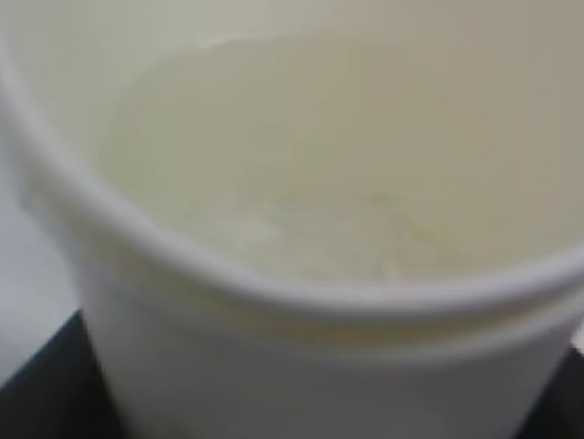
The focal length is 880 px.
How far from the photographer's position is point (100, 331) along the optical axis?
4.18 inches

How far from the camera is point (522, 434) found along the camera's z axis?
100 millimetres

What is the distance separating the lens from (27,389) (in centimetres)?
9.4

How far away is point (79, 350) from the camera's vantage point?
103 millimetres

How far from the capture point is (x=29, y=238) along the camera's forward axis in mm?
253

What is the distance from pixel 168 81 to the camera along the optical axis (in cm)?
11.7

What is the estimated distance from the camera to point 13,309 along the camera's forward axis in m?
0.24
